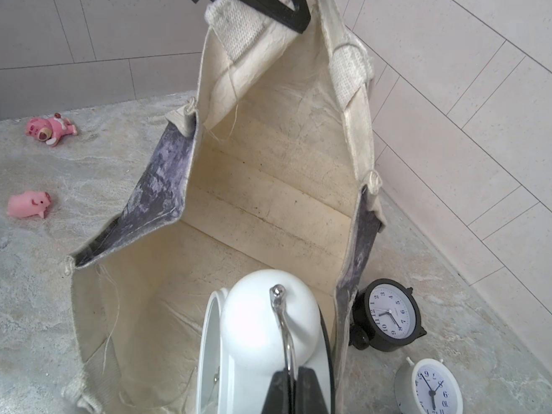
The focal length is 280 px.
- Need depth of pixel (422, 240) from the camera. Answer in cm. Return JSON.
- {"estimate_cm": 59.4}
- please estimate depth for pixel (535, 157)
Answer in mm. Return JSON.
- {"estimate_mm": 418}
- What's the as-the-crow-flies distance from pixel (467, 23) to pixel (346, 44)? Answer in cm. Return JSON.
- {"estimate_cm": 35.6}
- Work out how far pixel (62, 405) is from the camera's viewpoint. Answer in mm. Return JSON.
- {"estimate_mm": 330}
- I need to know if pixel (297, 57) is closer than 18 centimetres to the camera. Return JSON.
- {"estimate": false}
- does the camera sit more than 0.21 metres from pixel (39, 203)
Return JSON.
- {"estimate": true}
